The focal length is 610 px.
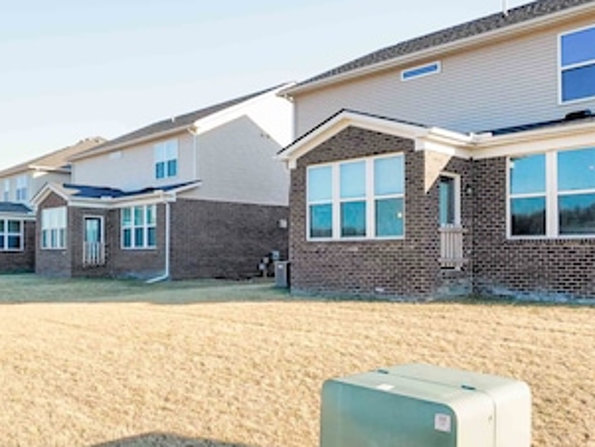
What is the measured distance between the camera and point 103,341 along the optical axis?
8.54 m

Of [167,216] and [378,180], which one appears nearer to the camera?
[378,180]

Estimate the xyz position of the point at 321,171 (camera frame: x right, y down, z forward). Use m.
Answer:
(0.57, -1.23, 15.01)

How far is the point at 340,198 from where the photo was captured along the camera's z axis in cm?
1453

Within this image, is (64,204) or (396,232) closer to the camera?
(396,232)

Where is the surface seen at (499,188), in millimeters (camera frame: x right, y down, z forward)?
(4409, -719, 13475)

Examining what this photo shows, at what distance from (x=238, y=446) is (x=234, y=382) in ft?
5.36

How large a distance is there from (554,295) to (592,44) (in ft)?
18.8

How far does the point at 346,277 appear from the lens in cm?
1419

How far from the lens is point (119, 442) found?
15.7 ft

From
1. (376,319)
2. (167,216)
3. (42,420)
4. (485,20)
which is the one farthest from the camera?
(167,216)

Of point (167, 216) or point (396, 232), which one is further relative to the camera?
point (167, 216)

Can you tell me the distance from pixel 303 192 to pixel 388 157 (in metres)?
2.62

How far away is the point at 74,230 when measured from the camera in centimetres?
2667

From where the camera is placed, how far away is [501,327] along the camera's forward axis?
884 cm

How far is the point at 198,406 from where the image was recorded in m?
5.63

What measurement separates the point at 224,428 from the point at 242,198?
20995 mm

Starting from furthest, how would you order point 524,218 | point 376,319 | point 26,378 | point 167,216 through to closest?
point 167,216 > point 524,218 > point 376,319 > point 26,378

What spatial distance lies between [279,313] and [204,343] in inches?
116

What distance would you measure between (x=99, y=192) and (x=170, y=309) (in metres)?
17.7

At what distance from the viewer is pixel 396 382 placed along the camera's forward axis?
11.9 feet

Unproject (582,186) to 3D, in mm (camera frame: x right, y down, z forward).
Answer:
(5639, -689, 12218)

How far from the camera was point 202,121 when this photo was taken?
2483 centimetres
